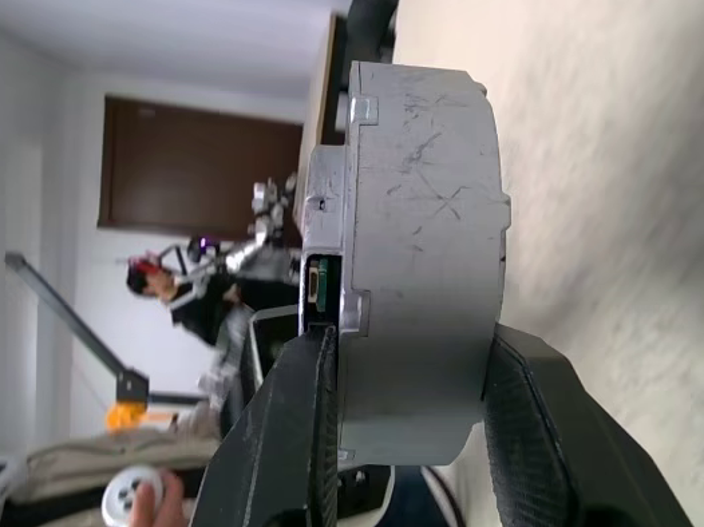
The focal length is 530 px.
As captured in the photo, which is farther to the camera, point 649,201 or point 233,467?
point 649,201

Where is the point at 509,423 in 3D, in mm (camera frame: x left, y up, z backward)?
(-23, -23, -77)

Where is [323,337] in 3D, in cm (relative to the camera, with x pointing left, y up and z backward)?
(0.5, -1.2, -8.7)

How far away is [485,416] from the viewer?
92 mm

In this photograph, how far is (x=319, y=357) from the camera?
0.259 ft

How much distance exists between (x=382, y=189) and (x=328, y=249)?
0.02 metres

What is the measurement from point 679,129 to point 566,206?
6.8cm

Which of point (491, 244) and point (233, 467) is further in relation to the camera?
point (491, 244)

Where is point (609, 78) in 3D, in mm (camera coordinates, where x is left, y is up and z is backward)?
(-103, 74, -216)

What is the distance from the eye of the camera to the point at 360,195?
0.09 m

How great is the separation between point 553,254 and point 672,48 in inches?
3.77

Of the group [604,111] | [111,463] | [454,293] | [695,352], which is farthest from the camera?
[111,463]

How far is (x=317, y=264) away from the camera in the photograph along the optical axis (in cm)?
9.8

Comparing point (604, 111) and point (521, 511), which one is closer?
point (521, 511)

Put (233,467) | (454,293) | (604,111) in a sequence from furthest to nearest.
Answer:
(604,111) > (454,293) > (233,467)

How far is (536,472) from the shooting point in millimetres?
67

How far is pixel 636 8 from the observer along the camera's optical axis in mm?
202

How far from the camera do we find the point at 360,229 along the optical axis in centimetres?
8.5

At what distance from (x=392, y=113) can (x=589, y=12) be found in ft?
0.60

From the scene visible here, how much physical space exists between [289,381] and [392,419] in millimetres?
30

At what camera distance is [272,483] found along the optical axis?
59 mm

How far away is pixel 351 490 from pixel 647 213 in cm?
15.4

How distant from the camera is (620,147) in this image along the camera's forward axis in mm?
206
